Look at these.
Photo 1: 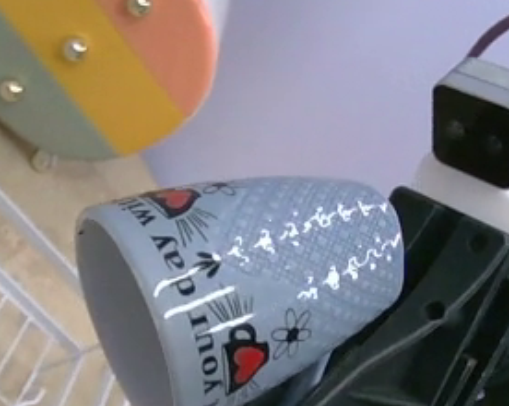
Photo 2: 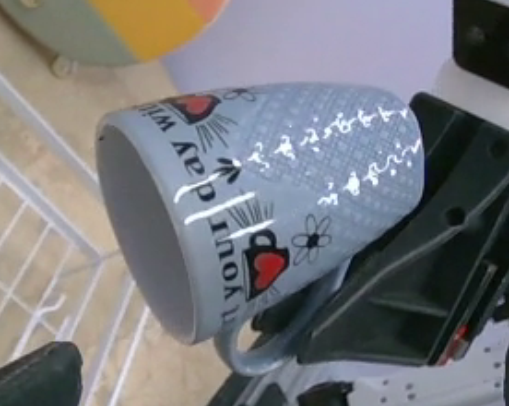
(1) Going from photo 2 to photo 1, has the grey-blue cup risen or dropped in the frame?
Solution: dropped
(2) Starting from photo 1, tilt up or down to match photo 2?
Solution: down
